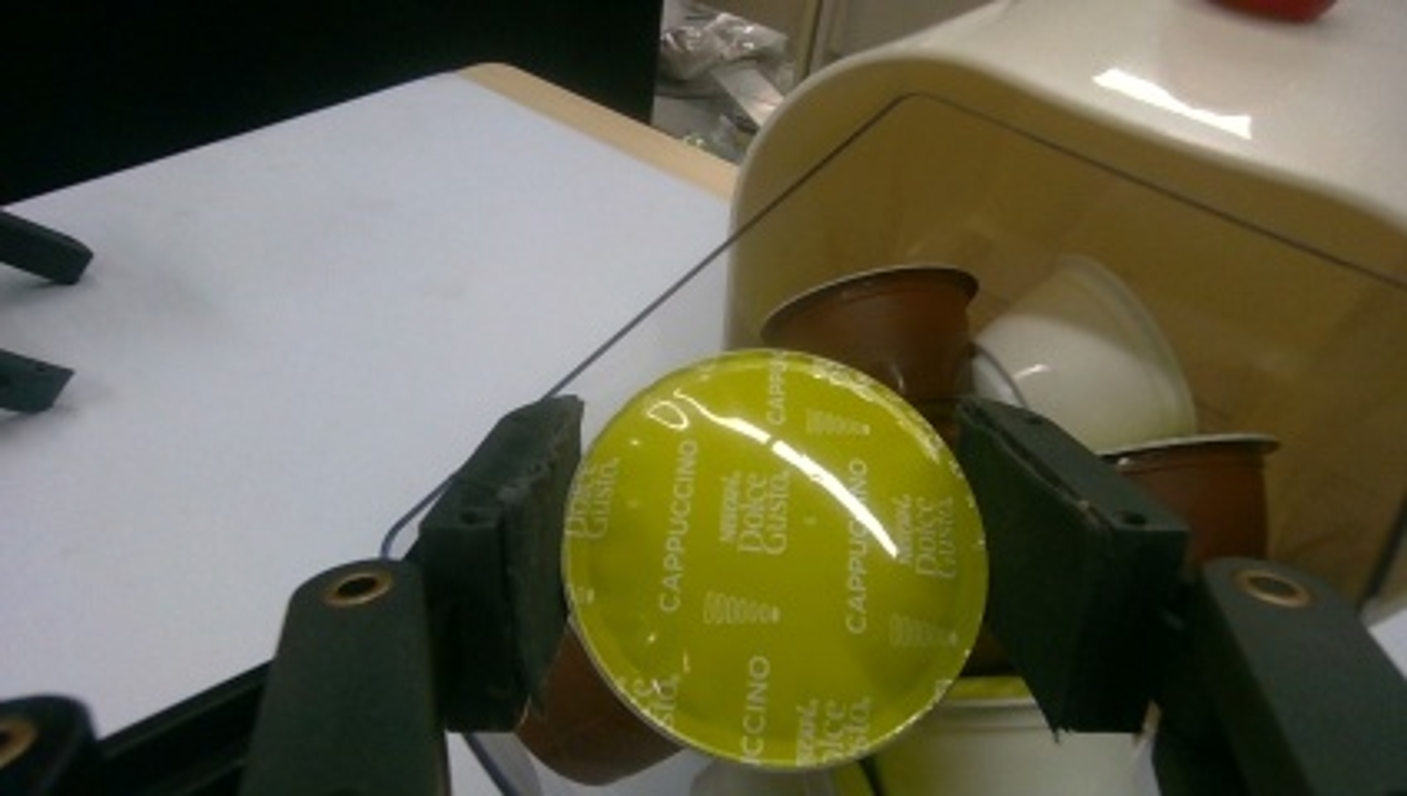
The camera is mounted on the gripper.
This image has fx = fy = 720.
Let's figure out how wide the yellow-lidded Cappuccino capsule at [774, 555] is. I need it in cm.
5.1 cm
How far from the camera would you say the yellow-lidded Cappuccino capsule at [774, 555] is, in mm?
86 mm
